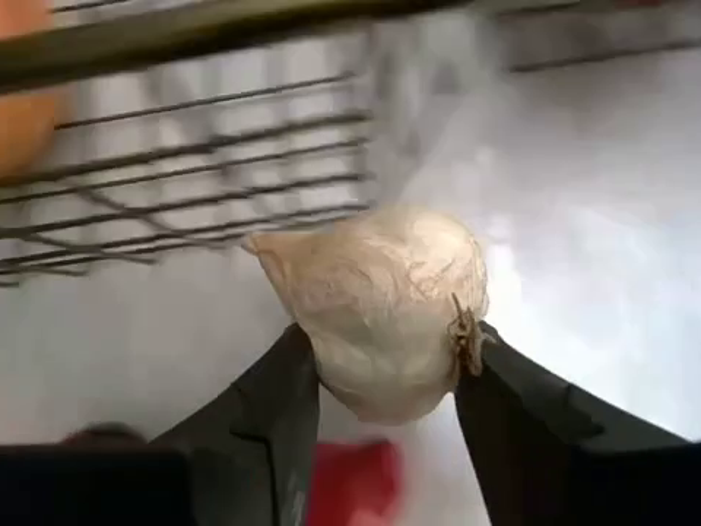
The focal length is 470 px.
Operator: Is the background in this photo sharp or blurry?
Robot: Blurry
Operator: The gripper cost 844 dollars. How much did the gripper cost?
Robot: 844 dollars
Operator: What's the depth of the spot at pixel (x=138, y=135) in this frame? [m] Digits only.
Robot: 0.187
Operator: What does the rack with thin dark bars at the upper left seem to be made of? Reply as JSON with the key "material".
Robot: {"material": "metal"}
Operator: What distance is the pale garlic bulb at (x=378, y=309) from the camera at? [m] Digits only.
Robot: 0.090
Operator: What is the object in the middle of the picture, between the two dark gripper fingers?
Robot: It looks like a pale garlic bulb.
